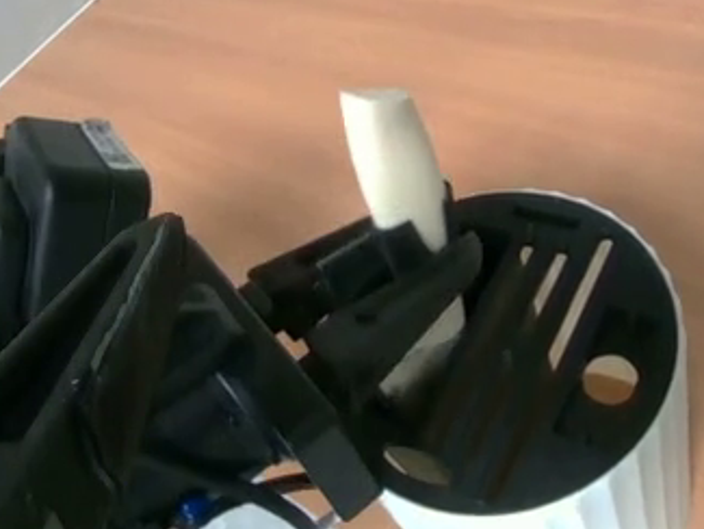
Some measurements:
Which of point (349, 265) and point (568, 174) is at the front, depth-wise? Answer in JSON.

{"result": "point (349, 265)"}

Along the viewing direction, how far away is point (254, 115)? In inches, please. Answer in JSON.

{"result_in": 31.0}

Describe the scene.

A black robotic gripper holds a cream-white object with a flat end over a round container. The container has a ribbed white outside and a black top with slots and round holes. It all sits on a brown wood-look surface.

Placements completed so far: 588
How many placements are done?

588 placements have been completed so far.

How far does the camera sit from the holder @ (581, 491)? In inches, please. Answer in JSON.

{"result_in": 9.2}

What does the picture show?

A black gripper is holding a cream-white object at a round, slotted holder on a wood-look surface.

